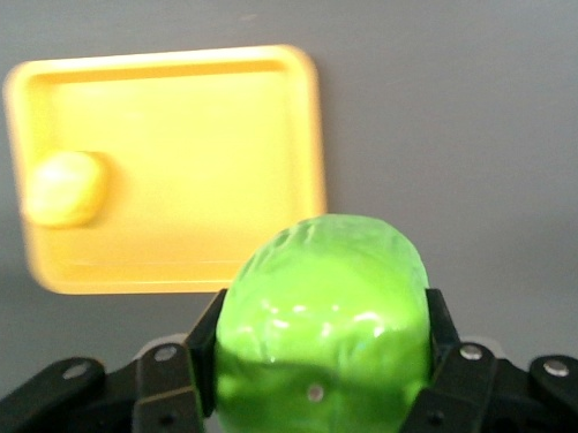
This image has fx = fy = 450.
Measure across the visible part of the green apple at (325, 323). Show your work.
True size ≈ 5.9 cm
Opposite edges: (217, 323), (428, 323)
Apparent size = 428 - 217 = 211 px
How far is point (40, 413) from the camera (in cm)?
9.2
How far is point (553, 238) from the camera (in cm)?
48.8
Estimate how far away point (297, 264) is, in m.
0.125
